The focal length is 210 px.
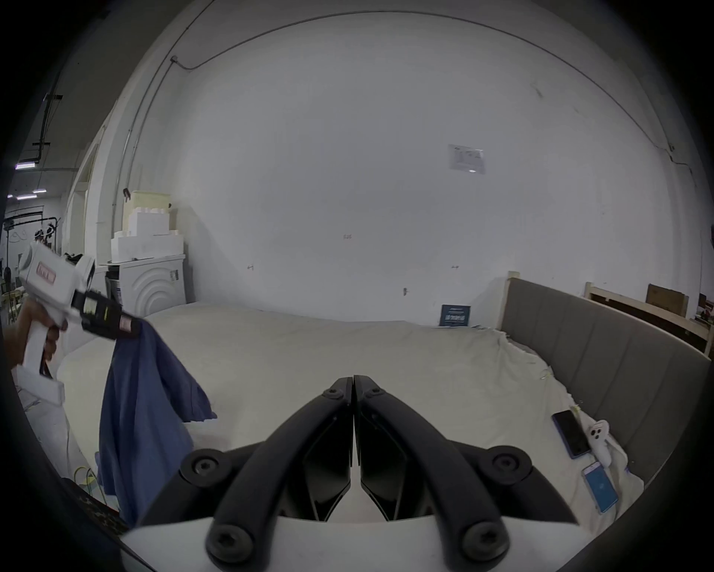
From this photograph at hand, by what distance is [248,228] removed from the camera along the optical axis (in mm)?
1230

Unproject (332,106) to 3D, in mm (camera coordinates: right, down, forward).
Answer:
(-157, -1128, 1004)

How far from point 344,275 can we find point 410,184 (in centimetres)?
62.7

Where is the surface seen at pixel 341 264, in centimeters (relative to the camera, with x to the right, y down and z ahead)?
(-8.8, -12.5, 117.5)

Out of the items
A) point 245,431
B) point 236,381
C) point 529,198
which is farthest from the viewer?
point 529,198

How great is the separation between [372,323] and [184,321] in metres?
1.033

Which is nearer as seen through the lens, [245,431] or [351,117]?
[245,431]

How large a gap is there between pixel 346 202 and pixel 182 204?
144.9cm

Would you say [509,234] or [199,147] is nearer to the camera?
[509,234]

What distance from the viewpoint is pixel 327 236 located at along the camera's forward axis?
3.811ft

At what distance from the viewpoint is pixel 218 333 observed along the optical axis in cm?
82.2

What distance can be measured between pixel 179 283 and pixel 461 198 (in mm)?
1942

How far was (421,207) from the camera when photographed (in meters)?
1.057

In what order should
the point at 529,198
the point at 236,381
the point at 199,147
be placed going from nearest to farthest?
the point at 236,381, the point at 529,198, the point at 199,147

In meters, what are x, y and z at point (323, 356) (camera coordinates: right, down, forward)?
(-0.123, 0.255, 0.736)

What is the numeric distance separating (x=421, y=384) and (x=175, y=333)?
1.052 metres

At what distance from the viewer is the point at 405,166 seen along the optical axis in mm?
1027

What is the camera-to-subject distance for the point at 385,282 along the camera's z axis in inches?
45.52

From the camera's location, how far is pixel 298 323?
3.459 ft

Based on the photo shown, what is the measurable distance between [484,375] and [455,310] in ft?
1.883

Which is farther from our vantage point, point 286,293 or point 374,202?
point 286,293

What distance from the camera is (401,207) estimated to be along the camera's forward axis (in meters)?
1.075

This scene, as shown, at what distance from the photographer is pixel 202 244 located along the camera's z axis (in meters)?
1.312
